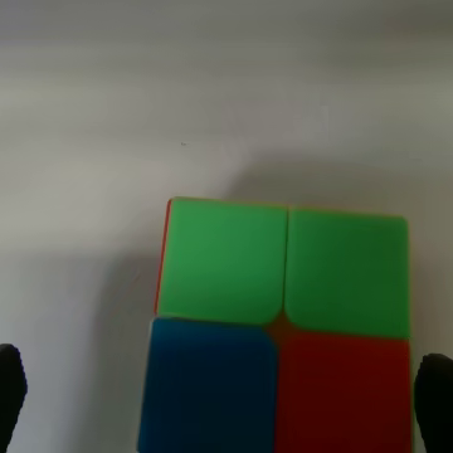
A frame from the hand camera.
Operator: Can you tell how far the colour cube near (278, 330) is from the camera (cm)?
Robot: 9.8 cm
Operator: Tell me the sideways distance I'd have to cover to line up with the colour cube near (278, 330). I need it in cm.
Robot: 1.4 cm right
